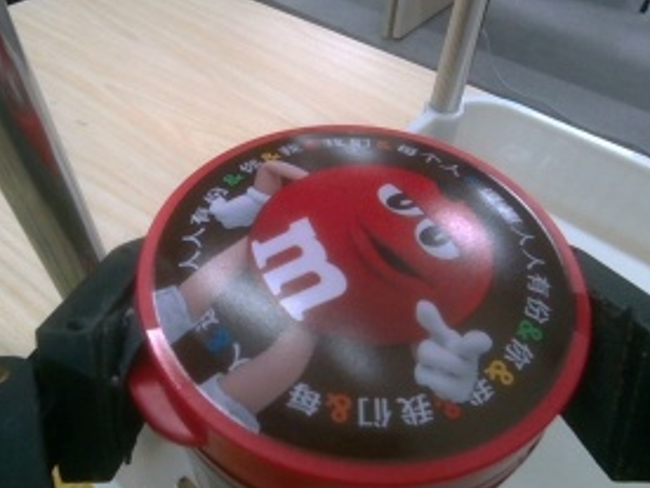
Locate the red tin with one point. (x=361, y=312)
